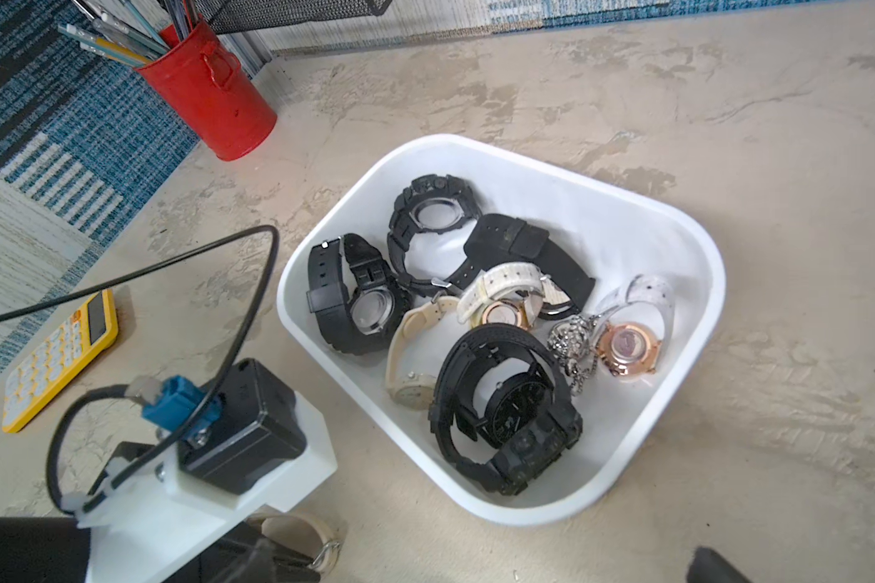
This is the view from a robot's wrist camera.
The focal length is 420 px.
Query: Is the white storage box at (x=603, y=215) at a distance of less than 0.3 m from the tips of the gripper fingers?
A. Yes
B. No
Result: A
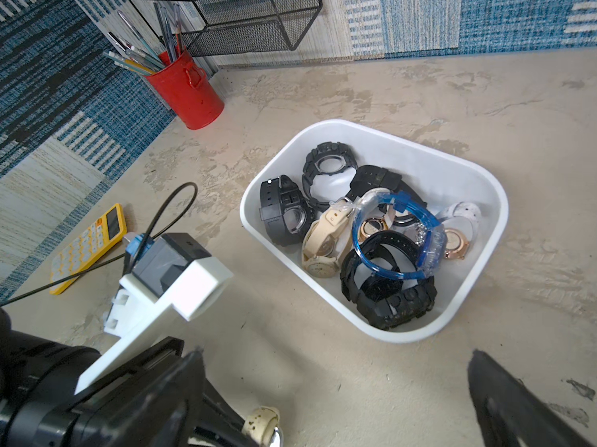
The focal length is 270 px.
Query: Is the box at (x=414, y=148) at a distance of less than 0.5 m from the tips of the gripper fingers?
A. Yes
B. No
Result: A
